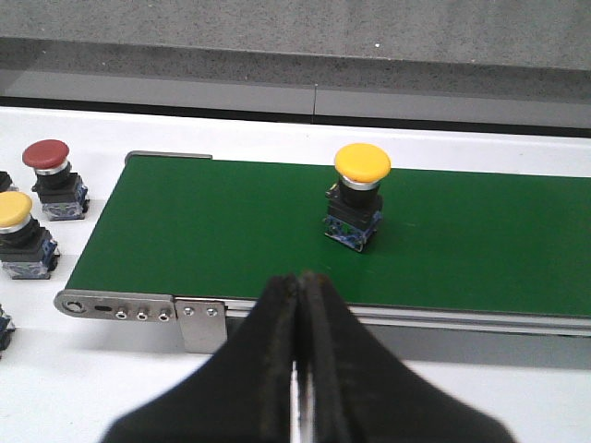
Question: Looking at this photo, which side of the yellow button at (362, 161) holds the red-capped button at (46, 154), left or right?
Answer: Left.

Question: Leave the rightmost of the two items and take the other. Which one gets taken, the red-capped button at (46, 154) or the yellow button at (362, 161)?
Answer: The red-capped button.

